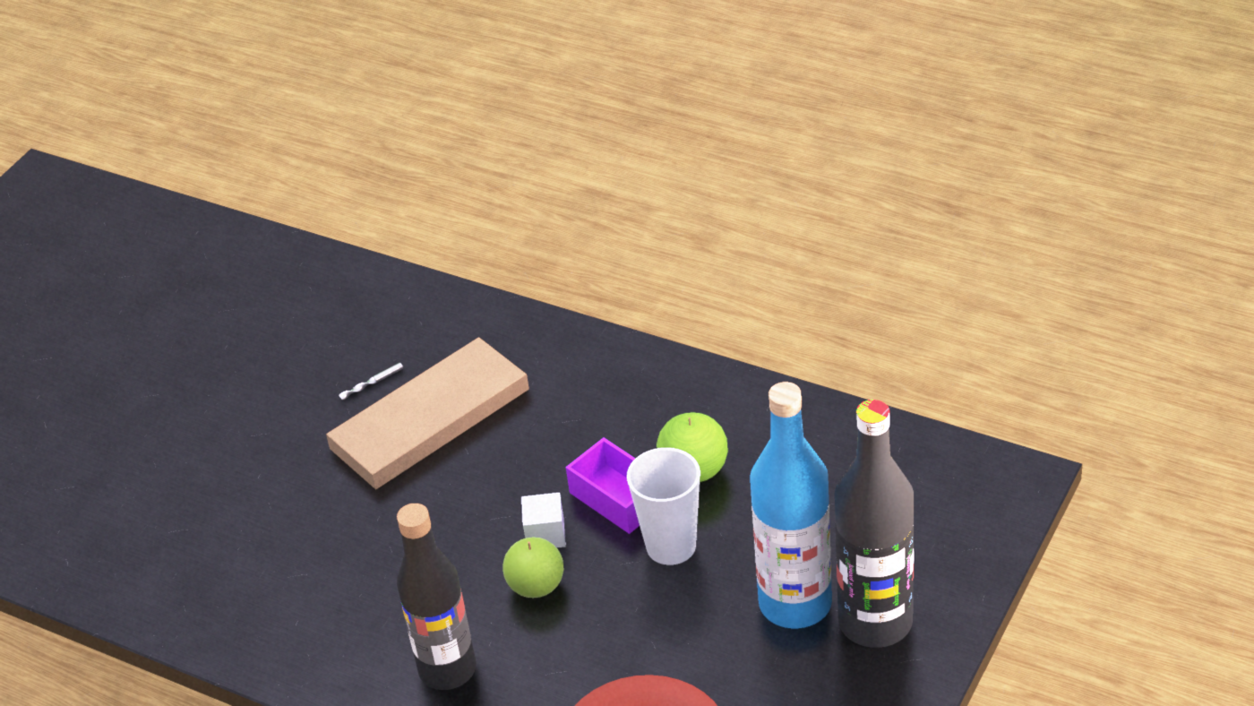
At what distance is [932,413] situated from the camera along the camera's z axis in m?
3.494

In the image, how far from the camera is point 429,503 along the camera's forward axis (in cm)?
241.8

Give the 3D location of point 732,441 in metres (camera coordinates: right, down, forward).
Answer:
(0.117, 0.098, 2.448)

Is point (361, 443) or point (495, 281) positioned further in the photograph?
point (495, 281)

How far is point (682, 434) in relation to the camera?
7.757 feet

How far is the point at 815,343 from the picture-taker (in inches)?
143.00

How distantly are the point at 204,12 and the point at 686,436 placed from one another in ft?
8.019

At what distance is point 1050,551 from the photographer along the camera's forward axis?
3269 mm

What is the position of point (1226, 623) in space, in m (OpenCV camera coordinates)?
(0.856, 0.386, 3.145)

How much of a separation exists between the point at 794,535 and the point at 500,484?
1.360 ft

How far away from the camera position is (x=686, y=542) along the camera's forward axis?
90.75 inches

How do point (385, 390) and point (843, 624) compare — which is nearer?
point (843, 624)

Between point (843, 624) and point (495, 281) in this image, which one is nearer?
point (843, 624)

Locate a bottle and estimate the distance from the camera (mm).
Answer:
(791, 519), 2134 mm

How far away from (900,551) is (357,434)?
66.6 cm

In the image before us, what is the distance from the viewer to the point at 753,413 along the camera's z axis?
2.476m

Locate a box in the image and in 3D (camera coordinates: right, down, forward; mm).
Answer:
(427, 412), at (-225, 67, 2485)

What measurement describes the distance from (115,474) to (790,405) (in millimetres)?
854

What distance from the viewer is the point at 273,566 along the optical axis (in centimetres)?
237.1
